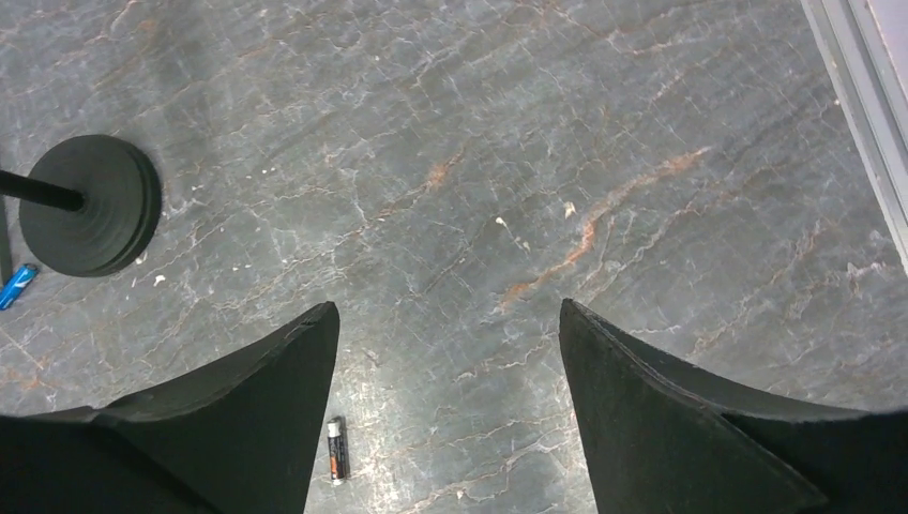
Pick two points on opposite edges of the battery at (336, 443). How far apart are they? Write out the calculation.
Physical span ≈ 4.4 cm
Opposite edges: (334, 418), (340, 483)
Span in pixels = √((340 − 334)² + (483 − 418)²) = 65 px
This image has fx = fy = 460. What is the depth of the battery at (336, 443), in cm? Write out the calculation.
Depth = focal length × physical span / span in pixels = 460 × 4.4 / 65 = 31.1 cm
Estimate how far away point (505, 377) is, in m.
0.312
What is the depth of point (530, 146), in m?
0.326
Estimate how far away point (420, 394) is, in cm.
32.0
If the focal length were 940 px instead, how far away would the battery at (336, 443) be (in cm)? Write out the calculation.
Depth = focal length × physical span / span in pixels = 940 × 4.4 / 65 = 63.6 cm
